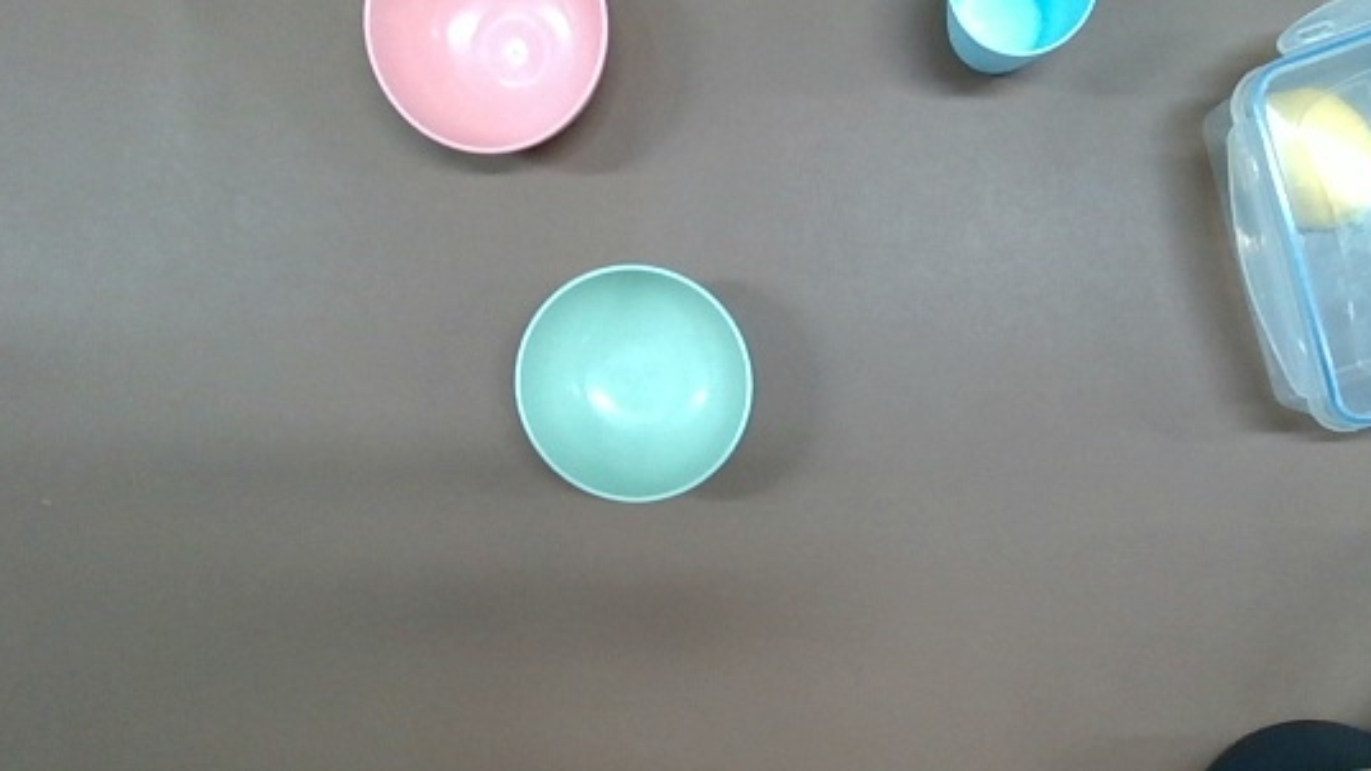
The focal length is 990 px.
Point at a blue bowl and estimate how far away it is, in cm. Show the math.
Position in the image: (629, 366)
Edges: (514, 384), (751, 384)
Size in pixels = 751 - 514 = 237 px
Physical size ~ 13.7 cm
Distance from the camera = focal length * physical size / size in pixels = 990 * 13.7 / 237 = 57.2 cm
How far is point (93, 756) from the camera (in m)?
0.663
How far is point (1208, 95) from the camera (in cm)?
57.2
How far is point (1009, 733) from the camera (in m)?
0.637
